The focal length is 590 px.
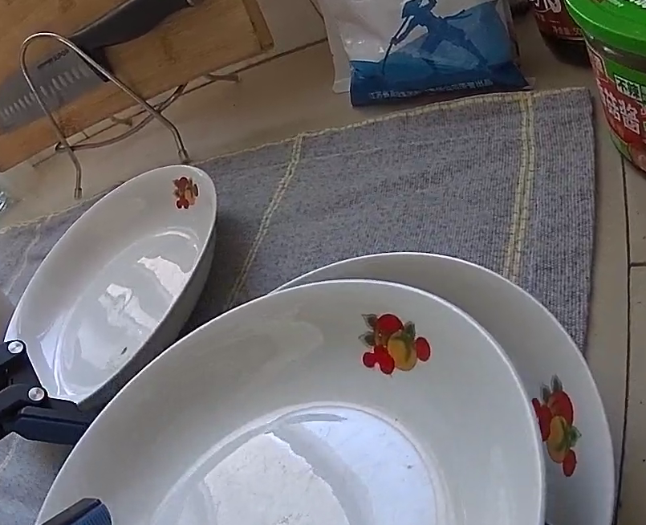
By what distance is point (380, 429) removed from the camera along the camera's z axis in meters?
0.167

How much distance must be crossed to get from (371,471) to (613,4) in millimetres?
183

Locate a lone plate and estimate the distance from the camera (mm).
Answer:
(117, 286), 373 mm

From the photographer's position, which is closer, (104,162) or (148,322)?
(148,322)

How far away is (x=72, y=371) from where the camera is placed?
34.6 centimetres

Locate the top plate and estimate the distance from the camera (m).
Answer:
[326, 479], 0.167 m

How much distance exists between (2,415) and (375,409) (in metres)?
0.152

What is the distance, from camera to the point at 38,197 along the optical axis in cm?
60.6

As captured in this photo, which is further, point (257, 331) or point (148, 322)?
point (148, 322)

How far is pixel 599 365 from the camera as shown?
18.8 centimetres

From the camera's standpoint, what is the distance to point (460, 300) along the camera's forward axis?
7.21 inches

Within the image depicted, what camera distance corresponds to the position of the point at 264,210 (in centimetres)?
34.6

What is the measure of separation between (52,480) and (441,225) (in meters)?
0.250

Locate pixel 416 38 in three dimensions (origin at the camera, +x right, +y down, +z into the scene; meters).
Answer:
(0.050, -0.124, 0.310)

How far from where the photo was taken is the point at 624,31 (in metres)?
0.175

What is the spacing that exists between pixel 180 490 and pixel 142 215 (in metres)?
0.244

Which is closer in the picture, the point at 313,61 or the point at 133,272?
the point at 133,272

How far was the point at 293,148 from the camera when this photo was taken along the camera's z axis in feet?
1.219

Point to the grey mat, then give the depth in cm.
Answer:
(406, 198), 29.0 cm

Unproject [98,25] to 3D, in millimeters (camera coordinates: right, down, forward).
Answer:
(-158, -178, 390)
